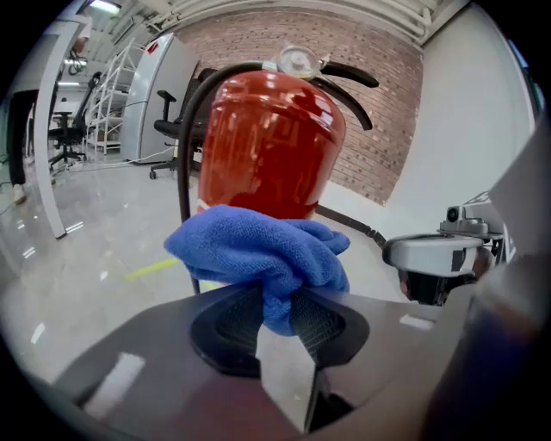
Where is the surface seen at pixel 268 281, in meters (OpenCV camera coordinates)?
(-0.004, 0.044, 0.086)

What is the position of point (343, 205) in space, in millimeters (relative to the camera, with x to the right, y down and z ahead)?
(689, -130, 1194)

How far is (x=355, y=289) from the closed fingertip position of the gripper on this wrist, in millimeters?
553

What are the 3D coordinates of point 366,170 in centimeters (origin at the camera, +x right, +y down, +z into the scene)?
(88.9, -46.9, 106.0)

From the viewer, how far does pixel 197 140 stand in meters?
0.793

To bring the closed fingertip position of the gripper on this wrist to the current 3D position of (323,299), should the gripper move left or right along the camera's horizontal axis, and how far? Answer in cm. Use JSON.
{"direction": "right", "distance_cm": 2.0}

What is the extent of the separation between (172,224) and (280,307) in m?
0.584

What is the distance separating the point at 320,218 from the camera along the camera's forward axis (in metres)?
1.168

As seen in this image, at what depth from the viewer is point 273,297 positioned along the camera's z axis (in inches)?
3.46

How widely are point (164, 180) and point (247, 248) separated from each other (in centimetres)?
118.8

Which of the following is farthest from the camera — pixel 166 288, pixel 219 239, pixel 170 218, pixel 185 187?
pixel 170 218

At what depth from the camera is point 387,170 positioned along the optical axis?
1002 millimetres

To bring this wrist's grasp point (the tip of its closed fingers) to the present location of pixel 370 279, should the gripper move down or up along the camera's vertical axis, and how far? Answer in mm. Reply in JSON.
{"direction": "down", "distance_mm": 267}

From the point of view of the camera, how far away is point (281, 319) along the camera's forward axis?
8.8 centimetres

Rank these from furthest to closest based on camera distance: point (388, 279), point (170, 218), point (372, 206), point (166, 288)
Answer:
1. point (372, 206)
2. point (388, 279)
3. point (170, 218)
4. point (166, 288)

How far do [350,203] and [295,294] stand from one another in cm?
133.7

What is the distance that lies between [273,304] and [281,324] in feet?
0.076

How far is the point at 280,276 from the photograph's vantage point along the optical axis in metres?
0.082

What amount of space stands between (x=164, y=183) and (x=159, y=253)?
0.755 metres

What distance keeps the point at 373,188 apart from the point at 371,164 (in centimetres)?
24.0

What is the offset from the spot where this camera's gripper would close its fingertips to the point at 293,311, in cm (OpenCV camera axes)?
(0.6, 1.8, -2.3)

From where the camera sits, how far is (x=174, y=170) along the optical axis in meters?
1.101

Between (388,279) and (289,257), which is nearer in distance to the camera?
(289,257)

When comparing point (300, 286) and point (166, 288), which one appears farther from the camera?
point (166, 288)

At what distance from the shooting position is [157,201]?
56.9 cm

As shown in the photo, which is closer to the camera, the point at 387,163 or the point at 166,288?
the point at 166,288

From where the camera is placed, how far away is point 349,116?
918 millimetres
